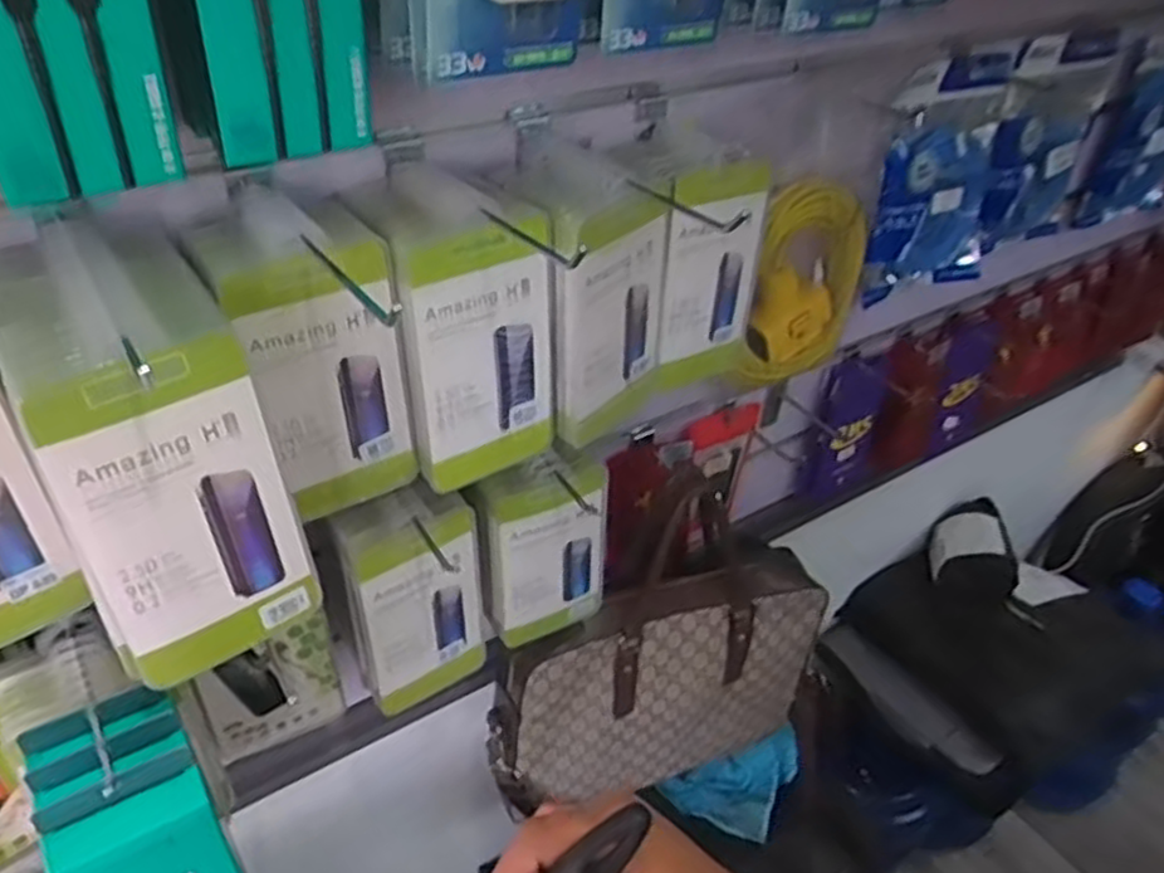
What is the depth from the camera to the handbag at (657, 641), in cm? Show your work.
Opposite edges: (772, 546), (524, 817)
Actual size parallel to the image plane: about 37.9 cm
Size in the image = sqrt((772 - 524)^2 + (817 - 546)^2) = 367 px
Focal length: about 870 px
Depth = focal length * actual size / size in the image = 870 * 37.9 / 367 = 89.8 cm
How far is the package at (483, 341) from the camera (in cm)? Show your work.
Opposite edges: (466, 232), (489, 475)
Actual size parallel to the image plane: about 14.7 cm
Size in the image = sqrt((489 - 466)^2 + (475 - 232)^2) = 244 px
Depth = focal length * actual size / size in the image = 870 * 14.7 / 244 = 52.4 cm
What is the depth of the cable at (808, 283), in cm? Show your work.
Opposite edges: (821, 178), (774, 383)
Actual size parallel to the image plane: about 18.8 cm
Size in the image = sqrt((821 - 774)^2 + (383 - 178)^2) = 210 px
Depth = focal length * actual size / size in the image = 870 * 18.8 / 210 = 77.9 cm
